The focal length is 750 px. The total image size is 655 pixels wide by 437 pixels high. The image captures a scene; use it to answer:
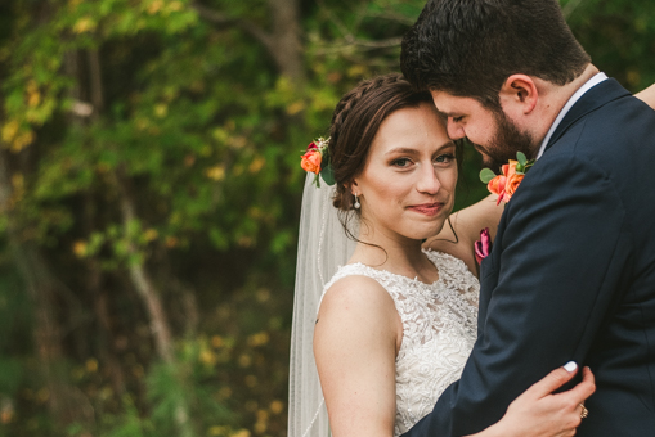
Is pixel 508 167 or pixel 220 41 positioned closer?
pixel 508 167

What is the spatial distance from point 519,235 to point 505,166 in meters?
0.38

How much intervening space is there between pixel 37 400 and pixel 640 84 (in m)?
6.30

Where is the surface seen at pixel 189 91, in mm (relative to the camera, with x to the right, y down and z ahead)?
(-1292, -1191, 7201)

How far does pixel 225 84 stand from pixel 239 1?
697mm

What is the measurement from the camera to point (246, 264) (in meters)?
10.1

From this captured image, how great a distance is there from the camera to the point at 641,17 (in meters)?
5.08

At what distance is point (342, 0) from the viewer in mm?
6330

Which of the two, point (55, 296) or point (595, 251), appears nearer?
point (595, 251)

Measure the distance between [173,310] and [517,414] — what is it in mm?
7295

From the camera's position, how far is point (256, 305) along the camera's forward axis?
8277 mm

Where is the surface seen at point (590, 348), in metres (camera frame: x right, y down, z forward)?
(0.64, 0.32, 1.79)

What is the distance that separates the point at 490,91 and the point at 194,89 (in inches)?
203

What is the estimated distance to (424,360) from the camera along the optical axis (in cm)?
230

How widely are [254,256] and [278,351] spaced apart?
2.31m

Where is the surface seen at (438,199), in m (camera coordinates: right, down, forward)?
(0.36, -0.06, 2.44)

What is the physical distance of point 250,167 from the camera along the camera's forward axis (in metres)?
6.01

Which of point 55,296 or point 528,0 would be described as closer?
point 528,0

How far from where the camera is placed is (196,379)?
6.36 meters

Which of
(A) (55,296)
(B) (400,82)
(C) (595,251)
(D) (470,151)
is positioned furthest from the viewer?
(A) (55,296)

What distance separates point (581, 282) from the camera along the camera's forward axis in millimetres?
1651

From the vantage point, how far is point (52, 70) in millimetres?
6108

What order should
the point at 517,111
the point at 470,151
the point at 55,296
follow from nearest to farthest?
the point at 517,111
the point at 470,151
the point at 55,296
